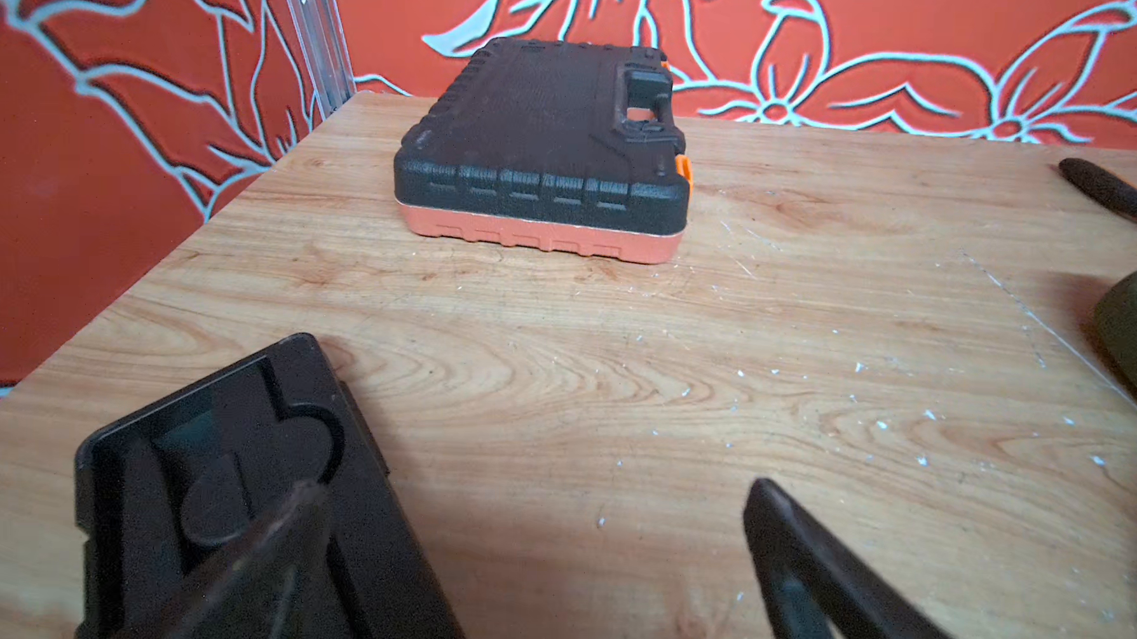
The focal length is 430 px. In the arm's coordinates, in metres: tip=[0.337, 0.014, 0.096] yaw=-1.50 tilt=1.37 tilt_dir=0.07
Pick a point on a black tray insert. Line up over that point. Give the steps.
Black tray insert: at (214, 470)
Going straight down, the gripper lands at: (532, 621)
Error right in the image ≈ -0.116 m
Error up in the image ≈ 0.034 m
Image right, in the arm's axes = (cos(yaw), sin(yaw)) = (cos(-1.50), sin(-1.50)) = (0.071, -0.997)
Image up, in the arm's axes = (-sin(yaw), cos(yaw)) = (0.997, 0.071)
Move = error right × image right + error up × image up = -0.116 × (0.071, -0.997) + 0.034 × (0.997, 0.071) = (0.026, 0.118) m
New position = tip + move = (0.337, 0.014) + (0.026, 0.118) = (0.363, 0.132) m
Length of the move = √(0.026² + 0.118²) = 0.121 m
Already lined up (within 0.02 m)? 0.121 ≥ 0.02, so no
